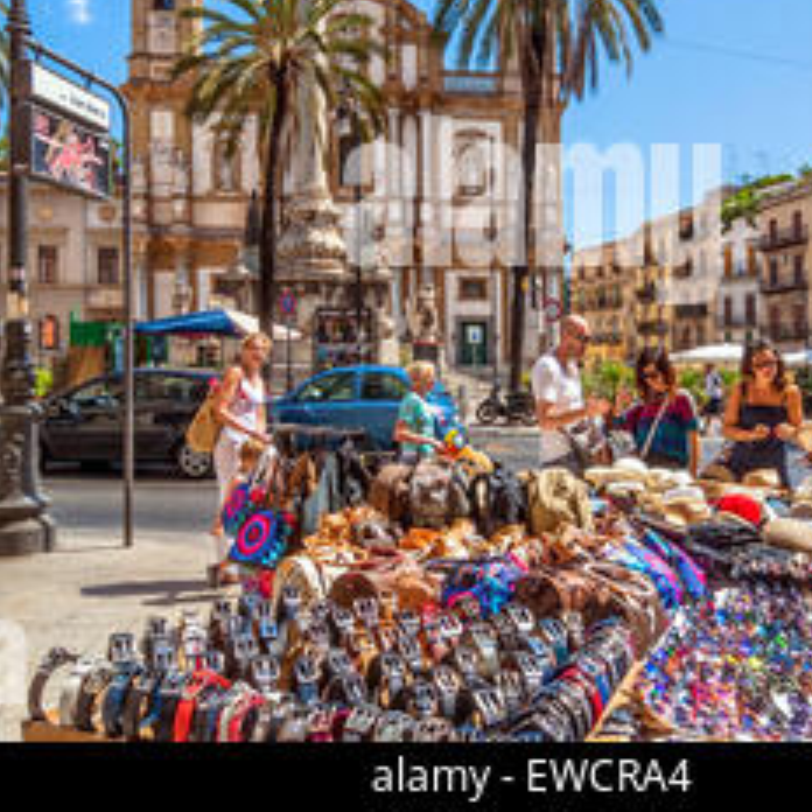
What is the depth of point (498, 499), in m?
5.44
